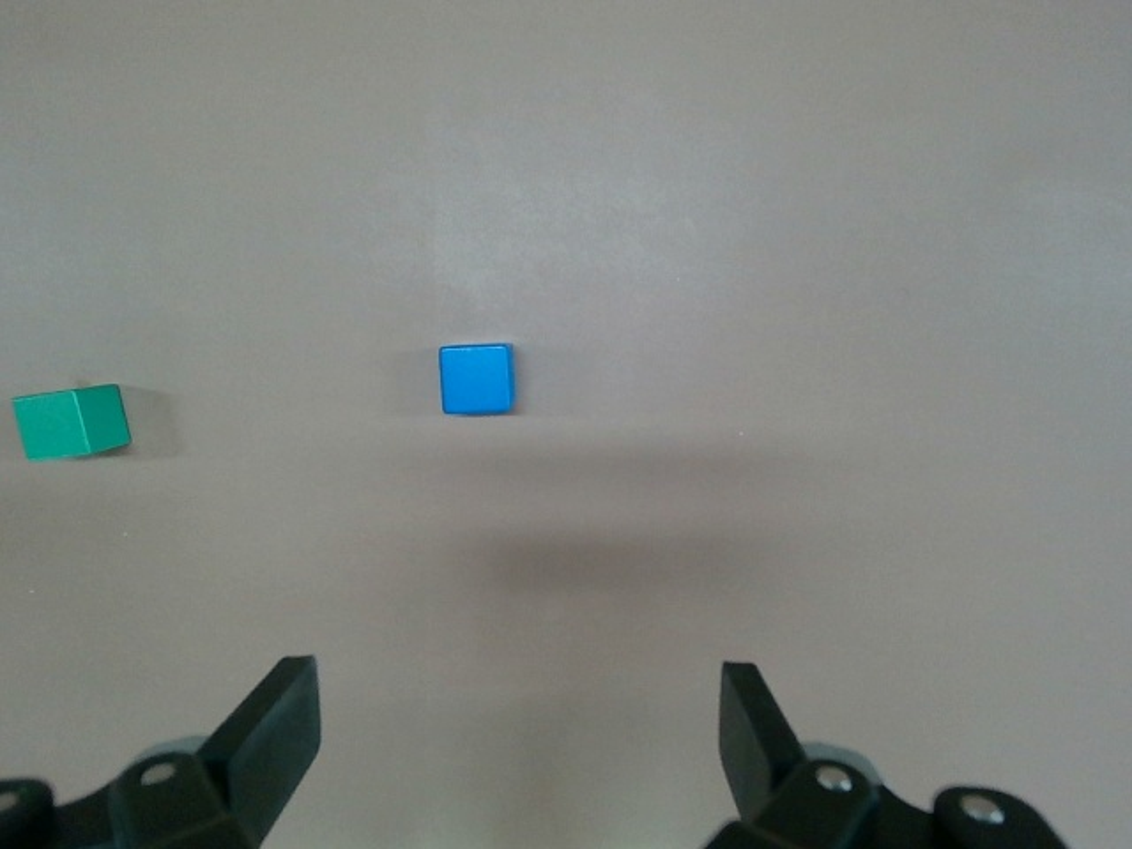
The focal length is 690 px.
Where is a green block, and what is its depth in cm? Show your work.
Position in the image: (73, 423)
Endpoints: (67, 390), (76, 454)
Apparent size = sqrt((76 - 67)^2 + (454 - 390)^2) = 65 px
Actual size ≈ 4.9 cm
Distance = focal length * actual size / apparent size = 690 * 4.9 / 65 = 52.0 cm
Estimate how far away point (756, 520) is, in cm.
56.4
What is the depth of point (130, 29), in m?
0.513
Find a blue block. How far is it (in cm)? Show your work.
Position in the image: (478, 372)
Endpoints: (442, 382), (514, 378)
Apparent size = sqrt((514 - 442)^2 + (382 - 378)^2) = 72 px
Actual size ≈ 5.4 cm
Distance = focal length * actual size / apparent size = 690 * 5.4 / 72 = 51.8 cm
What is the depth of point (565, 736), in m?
0.595
